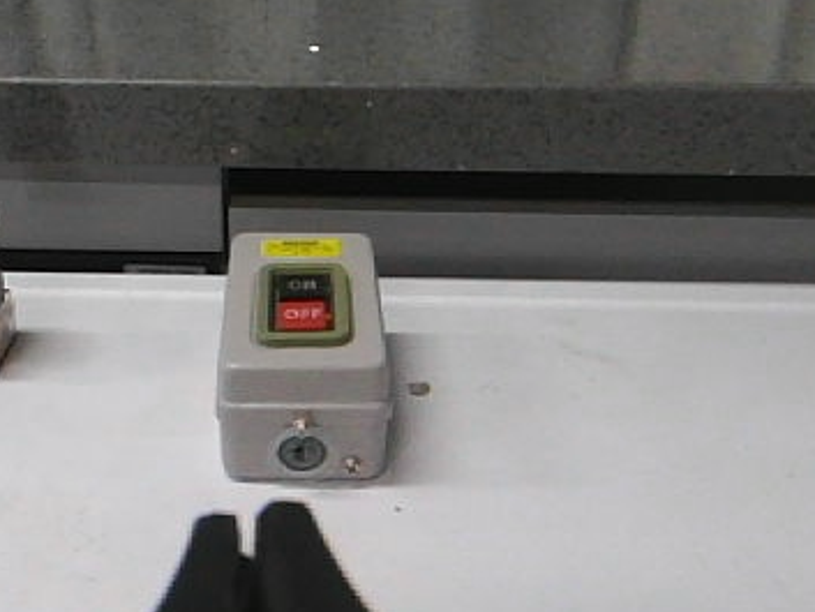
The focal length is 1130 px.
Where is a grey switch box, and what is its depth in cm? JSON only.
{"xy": [303, 347], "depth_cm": 38.2}
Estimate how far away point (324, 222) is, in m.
0.523
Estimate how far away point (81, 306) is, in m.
0.507
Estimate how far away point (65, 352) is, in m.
0.472
